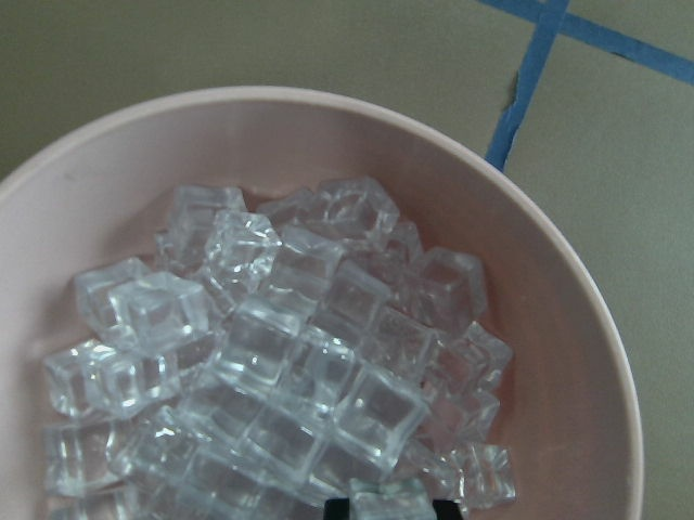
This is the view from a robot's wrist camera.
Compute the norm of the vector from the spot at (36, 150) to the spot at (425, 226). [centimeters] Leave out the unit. 18.1
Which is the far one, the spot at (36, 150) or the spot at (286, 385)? spot at (36, 150)
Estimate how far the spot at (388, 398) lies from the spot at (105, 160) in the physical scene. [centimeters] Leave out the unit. 11.4
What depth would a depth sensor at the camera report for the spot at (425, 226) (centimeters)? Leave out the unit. 18.0
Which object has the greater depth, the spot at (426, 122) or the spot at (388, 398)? spot at (426, 122)
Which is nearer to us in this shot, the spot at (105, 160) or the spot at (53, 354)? spot at (105, 160)
